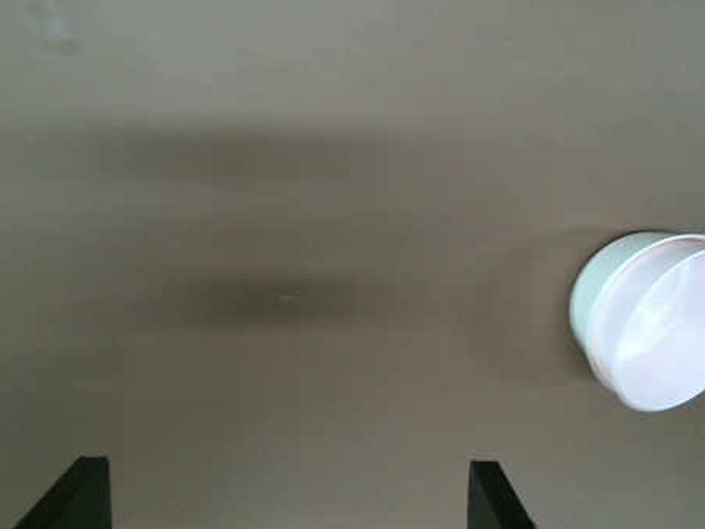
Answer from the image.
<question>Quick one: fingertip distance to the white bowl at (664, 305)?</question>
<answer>37.3 centimeters.</answer>
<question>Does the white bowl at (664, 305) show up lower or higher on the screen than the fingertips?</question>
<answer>Higher.</answer>
